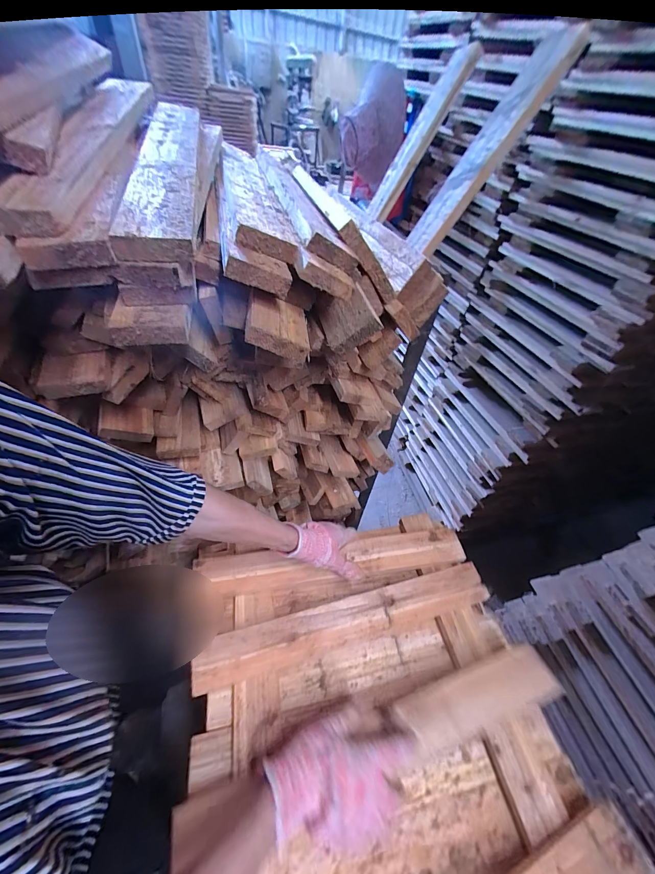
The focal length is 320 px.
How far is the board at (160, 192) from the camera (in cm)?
37.6
